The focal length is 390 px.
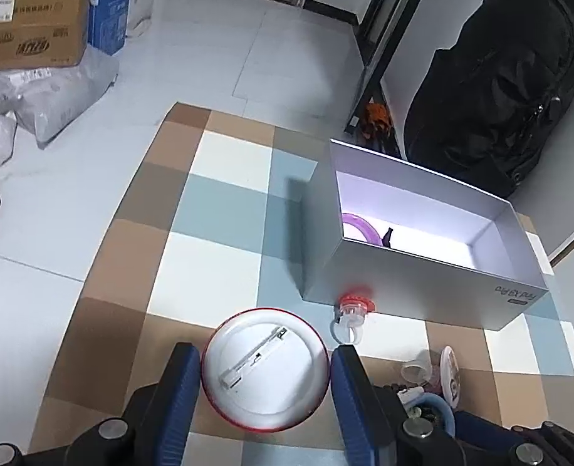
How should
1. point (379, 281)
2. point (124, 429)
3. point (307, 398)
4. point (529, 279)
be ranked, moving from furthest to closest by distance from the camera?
point (529, 279) → point (379, 281) → point (307, 398) → point (124, 429)

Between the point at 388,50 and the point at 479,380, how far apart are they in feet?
3.238

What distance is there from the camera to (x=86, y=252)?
26.87 inches

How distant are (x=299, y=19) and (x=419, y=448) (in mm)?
2309

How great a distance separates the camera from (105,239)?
228mm

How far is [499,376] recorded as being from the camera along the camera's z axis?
254mm

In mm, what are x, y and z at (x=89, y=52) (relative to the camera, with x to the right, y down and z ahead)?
(-562, -540, 936)

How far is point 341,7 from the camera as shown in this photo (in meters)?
2.160

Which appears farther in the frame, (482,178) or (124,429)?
(482,178)

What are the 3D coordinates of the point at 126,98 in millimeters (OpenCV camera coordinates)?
(-465, -405, 1025)

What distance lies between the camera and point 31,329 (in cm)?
54.8

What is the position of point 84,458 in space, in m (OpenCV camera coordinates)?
(-0.039, 0.044, 0.059)

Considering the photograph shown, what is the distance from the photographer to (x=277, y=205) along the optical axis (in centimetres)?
29.8

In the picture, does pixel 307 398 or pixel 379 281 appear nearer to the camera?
pixel 307 398

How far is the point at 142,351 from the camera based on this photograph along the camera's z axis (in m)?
0.189

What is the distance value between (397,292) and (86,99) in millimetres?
991

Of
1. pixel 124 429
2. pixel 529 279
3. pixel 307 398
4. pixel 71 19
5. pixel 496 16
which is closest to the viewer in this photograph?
pixel 124 429

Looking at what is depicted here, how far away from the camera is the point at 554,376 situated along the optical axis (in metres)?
0.271

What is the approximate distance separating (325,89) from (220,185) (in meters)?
1.262

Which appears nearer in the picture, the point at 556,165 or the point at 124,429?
the point at 124,429

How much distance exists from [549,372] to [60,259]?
30.55 inches

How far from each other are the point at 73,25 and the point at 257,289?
0.931m

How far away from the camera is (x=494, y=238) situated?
315 millimetres
